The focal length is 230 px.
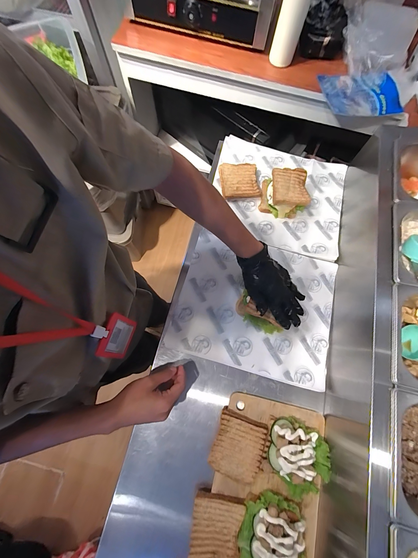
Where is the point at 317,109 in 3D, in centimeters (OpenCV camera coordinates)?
(33.3, -52.2, 71.9)

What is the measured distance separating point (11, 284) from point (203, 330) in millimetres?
376

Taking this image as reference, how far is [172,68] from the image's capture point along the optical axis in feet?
2.348

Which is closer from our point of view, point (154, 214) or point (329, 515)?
point (329, 515)

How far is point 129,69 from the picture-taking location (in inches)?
30.12

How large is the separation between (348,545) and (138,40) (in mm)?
1300

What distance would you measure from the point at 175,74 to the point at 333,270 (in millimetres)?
761

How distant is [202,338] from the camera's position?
1.722 ft

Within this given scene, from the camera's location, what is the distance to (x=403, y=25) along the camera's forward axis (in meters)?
0.620

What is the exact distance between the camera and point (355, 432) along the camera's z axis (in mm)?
470

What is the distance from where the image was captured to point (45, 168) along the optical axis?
0.204m

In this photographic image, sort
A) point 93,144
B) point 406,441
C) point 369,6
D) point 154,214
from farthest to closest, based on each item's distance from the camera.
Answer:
point 154,214
point 369,6
point 406,441
point 93,144

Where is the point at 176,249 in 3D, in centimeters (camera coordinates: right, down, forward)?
(-20.6, -18.8, 148.0)

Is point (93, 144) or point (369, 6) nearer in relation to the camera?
point (93, 144)

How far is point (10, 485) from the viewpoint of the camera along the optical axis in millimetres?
1185

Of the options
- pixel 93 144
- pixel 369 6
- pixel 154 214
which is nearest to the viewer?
pixel 93 144

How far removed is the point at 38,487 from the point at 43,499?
0.060 m

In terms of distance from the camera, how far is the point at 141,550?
1.092 meters

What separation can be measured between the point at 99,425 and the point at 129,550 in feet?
4.205

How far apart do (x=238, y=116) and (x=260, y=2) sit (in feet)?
0.867

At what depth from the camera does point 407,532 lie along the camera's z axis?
1.021ft

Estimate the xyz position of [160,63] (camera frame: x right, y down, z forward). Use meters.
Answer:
(-0.146, -0.654, 0.712)

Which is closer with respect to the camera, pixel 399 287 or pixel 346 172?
pixel 399 287
